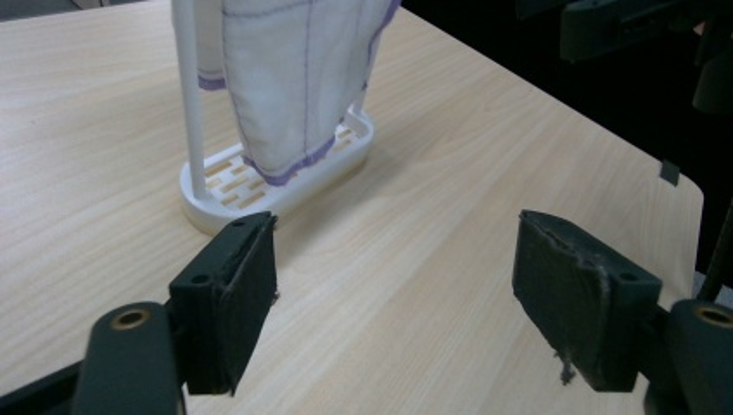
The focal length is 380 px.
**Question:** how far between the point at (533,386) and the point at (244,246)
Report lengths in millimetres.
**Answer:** 229 mm.

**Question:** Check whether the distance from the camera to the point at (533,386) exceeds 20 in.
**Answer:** Nope.

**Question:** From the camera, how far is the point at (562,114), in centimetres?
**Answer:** 47.5 cm.

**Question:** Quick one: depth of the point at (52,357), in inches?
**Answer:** 7.1 in.

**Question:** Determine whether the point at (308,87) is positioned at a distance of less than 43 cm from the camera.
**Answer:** Yep.

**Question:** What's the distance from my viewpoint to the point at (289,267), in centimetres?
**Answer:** 24.4 cm.

